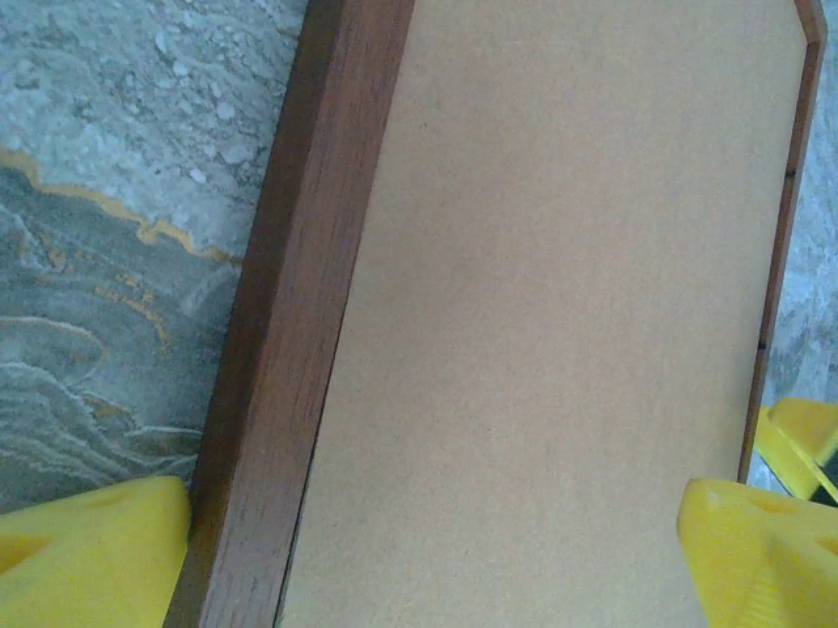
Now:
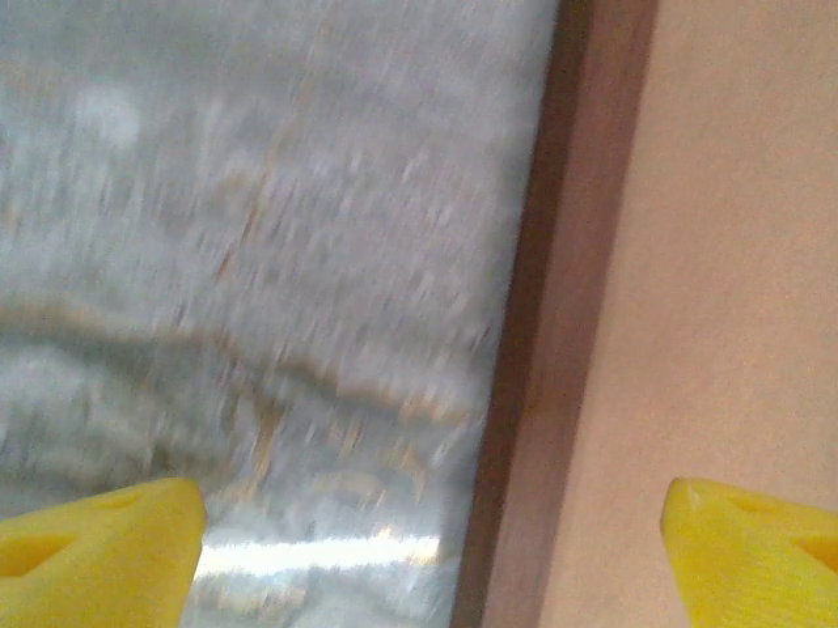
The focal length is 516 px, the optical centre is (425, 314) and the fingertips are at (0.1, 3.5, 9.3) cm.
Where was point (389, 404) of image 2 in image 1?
[121, 223]
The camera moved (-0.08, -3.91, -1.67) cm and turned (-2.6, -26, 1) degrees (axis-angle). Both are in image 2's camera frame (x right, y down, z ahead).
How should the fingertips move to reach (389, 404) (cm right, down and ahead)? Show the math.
Same point in image 1: (121, 223)
Lens distortion: small
With the camera's turn undone = (121, 223) rotated by (2.6, 26, -1) degrees = (382, 215)
Shift in y = 215 − 404 = -189 px
Pixels from centre = 215 − 314 = -99 px
Depth = (focal length × move down − pixels from centre × move ahead) ÷ shift = (516 × (-3.91) − (-99) × (-1.67)) ÷ (-189) = (-2017.56 − 165.33) ÷ (-189) = -2182.89 ÷ (-189) = 11.5 cm
Right of the camera = (x − centre x) × depth ÷ focal length = (389 − 425) × 11.5 ÷ 516 = -0.8 cm
Down from the camera = (y − centre y) × depth ÷ focal length = (404 − 314) × 11.5 ÷ 516 = 2.0 cm
Offset = (right, down, depth) − fingertips = (-0.8, 2.0, 11.5) − (0.1, 3.5, 9.3) = (-0.9, -1.5, 2.2) cm
Between the fingers? no
